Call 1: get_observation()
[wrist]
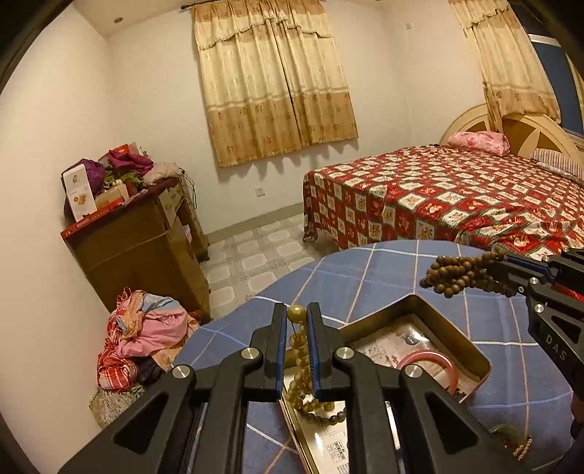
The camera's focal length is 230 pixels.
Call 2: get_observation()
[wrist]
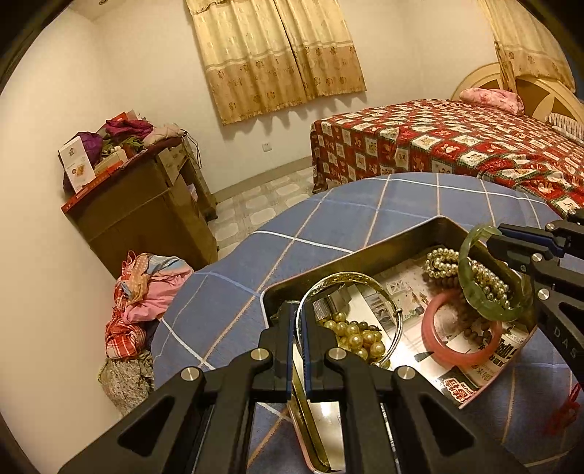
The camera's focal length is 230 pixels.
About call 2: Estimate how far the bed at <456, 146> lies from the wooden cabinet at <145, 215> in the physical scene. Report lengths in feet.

4.0

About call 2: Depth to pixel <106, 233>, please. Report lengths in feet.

2.7

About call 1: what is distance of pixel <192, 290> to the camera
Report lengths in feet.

3.6

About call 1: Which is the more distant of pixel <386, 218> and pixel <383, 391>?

pixel <386, 218>

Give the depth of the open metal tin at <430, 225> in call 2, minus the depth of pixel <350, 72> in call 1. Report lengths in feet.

-5.5

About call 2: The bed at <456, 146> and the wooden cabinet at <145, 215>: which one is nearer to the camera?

bed

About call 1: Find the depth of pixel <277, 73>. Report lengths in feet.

5.4

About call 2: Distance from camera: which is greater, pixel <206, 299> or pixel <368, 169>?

pixel <368, 169>

